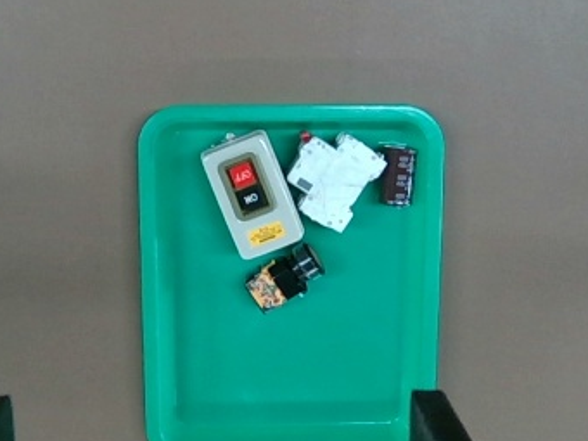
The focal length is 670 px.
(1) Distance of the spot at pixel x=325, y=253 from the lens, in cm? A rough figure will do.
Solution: Approximately 62 cm.
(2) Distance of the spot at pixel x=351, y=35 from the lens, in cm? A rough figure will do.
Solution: Approximately 58 cm.
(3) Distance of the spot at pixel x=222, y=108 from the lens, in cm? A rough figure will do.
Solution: Approximately 58 cm.
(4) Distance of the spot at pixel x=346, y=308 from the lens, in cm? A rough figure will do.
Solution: Approximately 64 cm.
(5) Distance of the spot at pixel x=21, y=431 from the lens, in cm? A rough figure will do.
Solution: Approximately 65 cm.
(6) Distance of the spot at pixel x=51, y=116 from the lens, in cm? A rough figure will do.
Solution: Approximately 58 cm.
